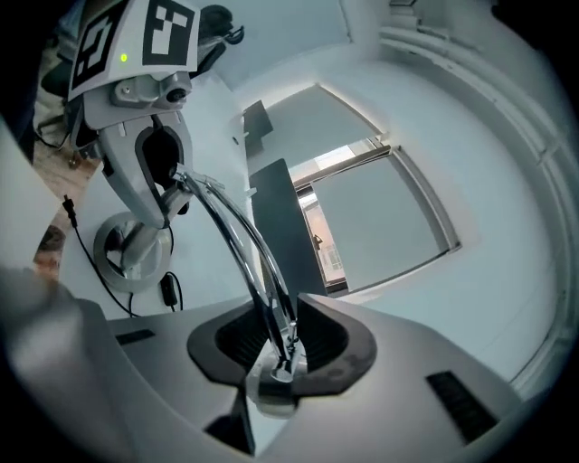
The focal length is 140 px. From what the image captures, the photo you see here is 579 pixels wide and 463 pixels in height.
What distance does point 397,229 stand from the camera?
2.090 ft

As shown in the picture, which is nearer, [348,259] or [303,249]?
[303,249]

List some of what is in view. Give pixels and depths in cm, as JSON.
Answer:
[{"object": "inline switch", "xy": [169, 290], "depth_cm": 21.2}]

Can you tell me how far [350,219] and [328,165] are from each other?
43.2cm

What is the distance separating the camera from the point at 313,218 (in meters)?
1.191

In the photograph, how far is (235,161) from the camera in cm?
73.3

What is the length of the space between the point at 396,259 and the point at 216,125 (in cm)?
126.8

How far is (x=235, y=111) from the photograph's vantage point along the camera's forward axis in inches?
39.95

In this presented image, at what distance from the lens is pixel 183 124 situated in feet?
0.361

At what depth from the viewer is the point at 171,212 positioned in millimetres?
112

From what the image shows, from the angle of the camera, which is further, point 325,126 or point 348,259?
point 325,126

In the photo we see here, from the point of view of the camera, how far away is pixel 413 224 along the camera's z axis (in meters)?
0.608

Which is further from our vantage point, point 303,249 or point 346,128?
point 346,128

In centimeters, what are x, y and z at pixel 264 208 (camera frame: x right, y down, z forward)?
(-11.8, -10.0, 65.6)

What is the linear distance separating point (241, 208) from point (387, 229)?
2.555 feet

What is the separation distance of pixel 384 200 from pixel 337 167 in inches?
14.71

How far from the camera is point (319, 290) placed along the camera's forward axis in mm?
457

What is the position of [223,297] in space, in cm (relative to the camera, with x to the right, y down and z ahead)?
(-19.6, 20.6, 35.9)
